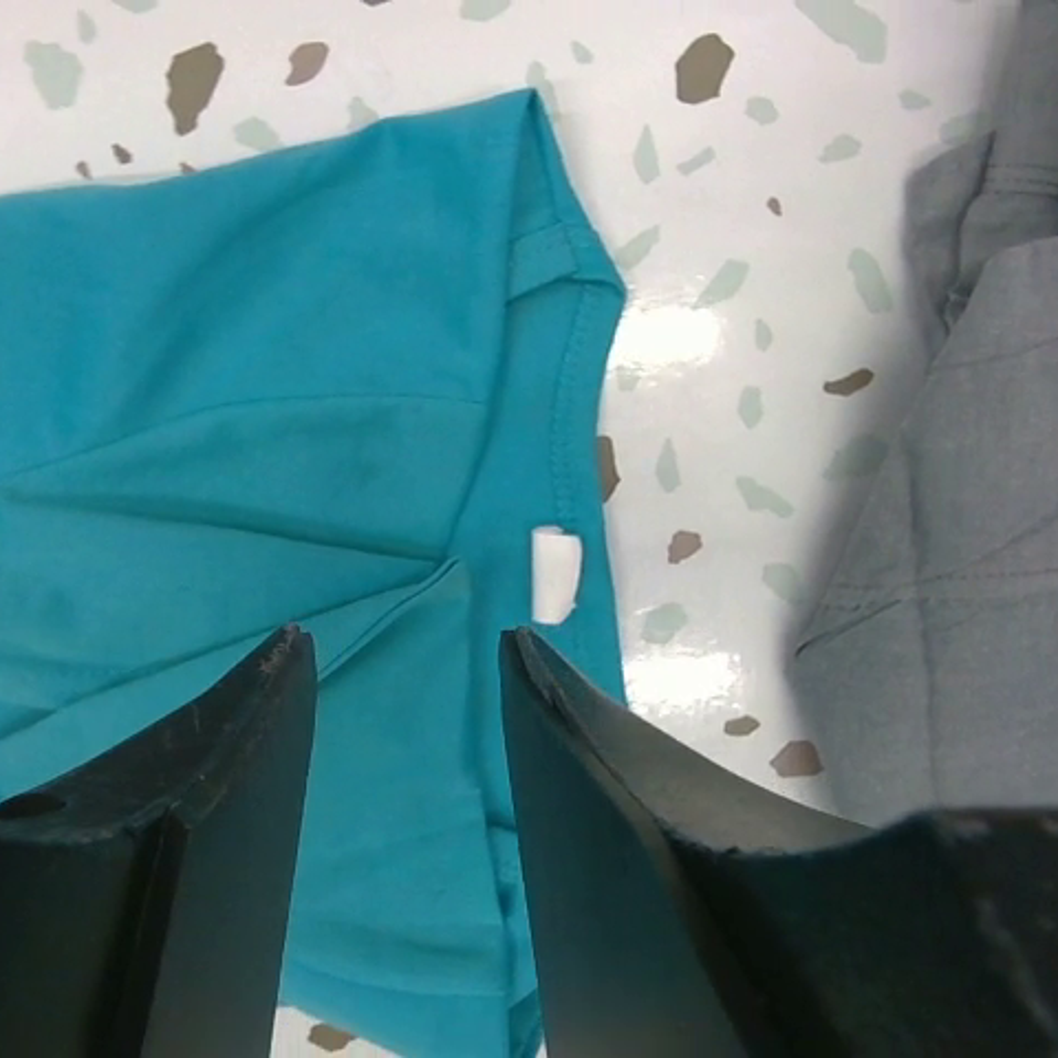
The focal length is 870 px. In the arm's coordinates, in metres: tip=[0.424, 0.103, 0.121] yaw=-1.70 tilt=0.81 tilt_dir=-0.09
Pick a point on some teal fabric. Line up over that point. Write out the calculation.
Teal fabric: pixel (34, 450)
Spot straight below the gripper: (419, 582)
Error right in the picture ≈ -0.112 m
Error up in the picture ≈ 0.038 m
Picture right, in the arm's axes = (cos(yaw), sin(yaw)) = (cos(-1.70), sin(-1.70)) = (-0.129, -0.992)
Picture up, in the arm's axes = (-sin(yaw), cos(yaw)) = (0.992, -0.129)
Move = error right × picture right + error up × picture up = -0.112 × (-0.129, -0.992) + 0.038 × (0.992, -0.129) = (0.052, 0.106) m
New position = tip + move = (0.424, 0.103) + (0.052, 0.106) = (0.476, 0.209) m
Length of the move = √(0.052² + 0.106²) = 0.118 m
Already lined up (within 0.02 m)? 0.118 ≥ 0.02, so no
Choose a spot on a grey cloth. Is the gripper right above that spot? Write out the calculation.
Grey cloth: pixel (946, 673)
Spot straight below the gripper: (419, 582)
Error right in the picture ≈ 0.138 m
Error up in the picture ≈ -0.020 m
Picture right, in the arm's axes = (cos(yaw), sin(yaw)) = (cos(-1.70), sin(-1.70)) = (-0.129, -0.992)
Picture up, in the arm's axes = (-sin(yaw), cos(yaw)) = (0.992, -0.129)
Move = error right × picture right + error up × picture up = 0.138 × (-0.129, -0.992) + (-0.020) × (0.992, -0.129) = (-0.038, -0.134) m
New position = tip + move = (0.424, 0.103) + (-0.038, -0.134) = (0.386, -0.031) m
Length of the move = √((-0.038)² + (-0.134)²) = 0.139 m
Lined up (within 0.02 m)? 0.139 ≥ 0.02, so no
